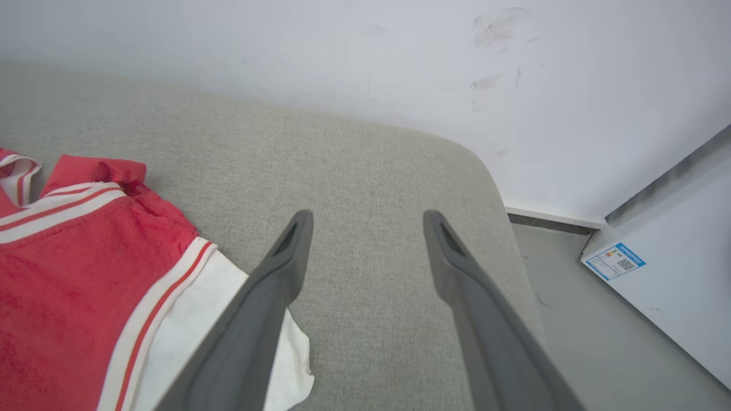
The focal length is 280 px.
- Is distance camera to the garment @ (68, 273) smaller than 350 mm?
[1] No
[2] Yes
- 2
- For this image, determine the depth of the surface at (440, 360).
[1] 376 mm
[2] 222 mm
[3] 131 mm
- 2
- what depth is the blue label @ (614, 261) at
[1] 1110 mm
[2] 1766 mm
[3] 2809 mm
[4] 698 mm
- 4
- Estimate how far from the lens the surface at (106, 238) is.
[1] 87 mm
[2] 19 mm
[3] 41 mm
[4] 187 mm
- 4
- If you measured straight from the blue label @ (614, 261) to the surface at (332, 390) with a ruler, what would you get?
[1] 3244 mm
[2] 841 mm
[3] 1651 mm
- 2
